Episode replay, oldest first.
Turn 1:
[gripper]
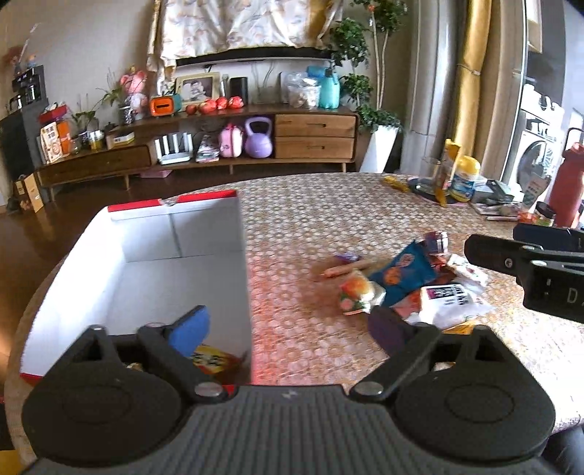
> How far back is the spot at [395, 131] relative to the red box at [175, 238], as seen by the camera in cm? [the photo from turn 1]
122.7 cm.
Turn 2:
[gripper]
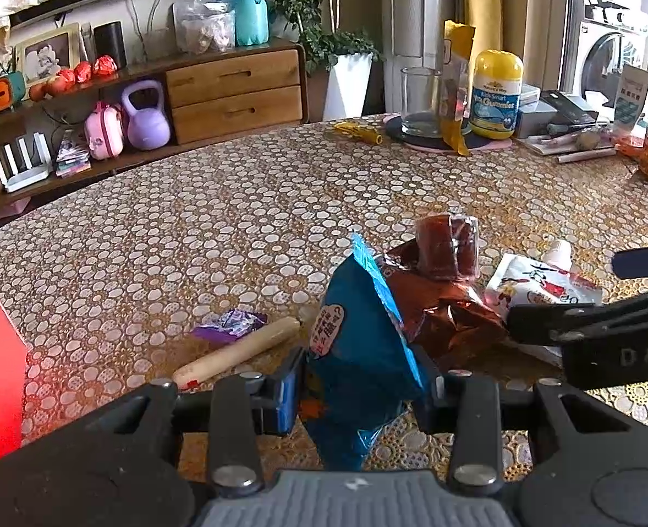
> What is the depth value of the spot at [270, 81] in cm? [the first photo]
165.7 cm.
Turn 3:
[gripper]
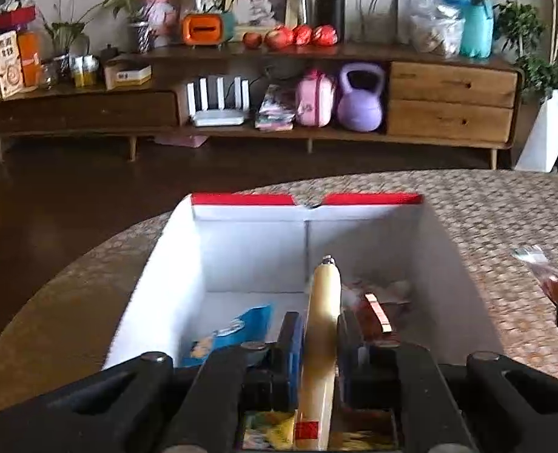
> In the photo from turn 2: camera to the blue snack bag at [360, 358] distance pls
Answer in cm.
12.2 cm.
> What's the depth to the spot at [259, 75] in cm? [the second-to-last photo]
137.8 cm.
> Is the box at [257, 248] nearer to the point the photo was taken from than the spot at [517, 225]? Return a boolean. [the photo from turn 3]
True
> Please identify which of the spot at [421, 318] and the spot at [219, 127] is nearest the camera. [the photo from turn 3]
The spot at [421, 318].
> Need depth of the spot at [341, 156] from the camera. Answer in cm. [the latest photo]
185.6 cm.
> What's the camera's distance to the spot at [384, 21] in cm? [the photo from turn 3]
176.7 cm.
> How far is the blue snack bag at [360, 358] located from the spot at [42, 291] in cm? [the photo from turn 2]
29.7 cm.
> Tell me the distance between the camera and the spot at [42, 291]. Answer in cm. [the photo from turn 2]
28.6 cm.
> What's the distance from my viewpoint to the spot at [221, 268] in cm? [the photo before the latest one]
29.5 cm.
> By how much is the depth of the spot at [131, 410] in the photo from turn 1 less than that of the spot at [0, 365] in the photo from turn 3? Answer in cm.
29.6 cm.
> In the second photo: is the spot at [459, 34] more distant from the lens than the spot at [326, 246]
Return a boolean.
True
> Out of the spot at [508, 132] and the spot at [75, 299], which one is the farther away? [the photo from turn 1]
The spot at [508, 132].
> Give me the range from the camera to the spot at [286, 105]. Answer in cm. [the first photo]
162.8 cm.
